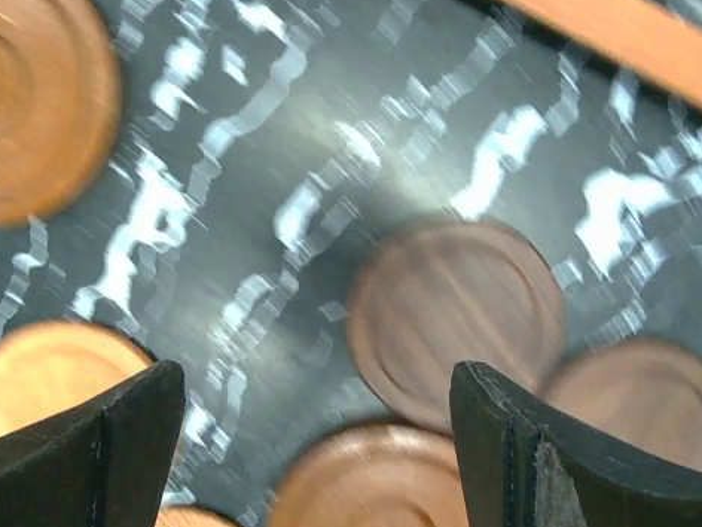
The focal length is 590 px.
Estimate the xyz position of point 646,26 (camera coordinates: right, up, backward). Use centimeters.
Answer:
(10.3, 8.3, -20.9)

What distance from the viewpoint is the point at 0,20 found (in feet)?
0.738

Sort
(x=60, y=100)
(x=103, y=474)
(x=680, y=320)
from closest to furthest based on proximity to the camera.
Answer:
1. (x=103, y=474)
2. (x=60, y=100)
3. (x=680, y=320)

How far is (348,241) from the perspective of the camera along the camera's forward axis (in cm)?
24.3

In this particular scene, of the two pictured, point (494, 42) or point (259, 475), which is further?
point (259, 475)

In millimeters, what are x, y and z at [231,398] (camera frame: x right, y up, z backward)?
(-52, -59, -251)

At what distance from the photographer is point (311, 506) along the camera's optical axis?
249 millimetres

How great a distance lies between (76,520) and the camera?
84mm

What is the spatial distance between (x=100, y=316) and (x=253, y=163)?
3.63 inches

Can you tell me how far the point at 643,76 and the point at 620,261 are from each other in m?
0.073

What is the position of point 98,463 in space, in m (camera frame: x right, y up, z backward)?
(-0.041, -0.033, -0.093)

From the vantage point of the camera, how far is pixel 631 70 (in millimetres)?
236

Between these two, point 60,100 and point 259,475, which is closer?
point 60,100

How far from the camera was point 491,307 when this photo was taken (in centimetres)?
24.1

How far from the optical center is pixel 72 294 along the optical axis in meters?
0.246

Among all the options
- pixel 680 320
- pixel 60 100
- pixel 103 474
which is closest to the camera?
pixel 103 474

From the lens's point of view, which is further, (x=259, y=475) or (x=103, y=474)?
(x=259, y=475)

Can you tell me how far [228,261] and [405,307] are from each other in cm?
7.6

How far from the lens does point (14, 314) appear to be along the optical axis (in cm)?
24.6

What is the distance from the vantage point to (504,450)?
0.331 feet

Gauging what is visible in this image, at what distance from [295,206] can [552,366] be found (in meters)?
0.126

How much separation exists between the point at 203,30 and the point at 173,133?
0.041m

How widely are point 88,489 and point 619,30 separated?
21.6 centimetres
